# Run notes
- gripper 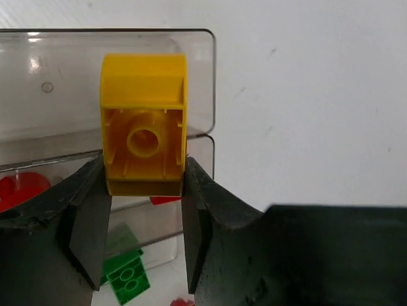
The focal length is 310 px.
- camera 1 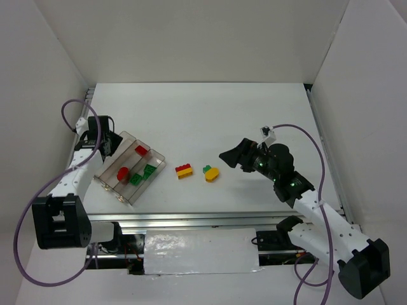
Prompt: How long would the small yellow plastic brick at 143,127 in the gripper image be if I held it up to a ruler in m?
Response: 0.059

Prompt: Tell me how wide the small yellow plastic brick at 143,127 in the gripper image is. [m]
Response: 0.032

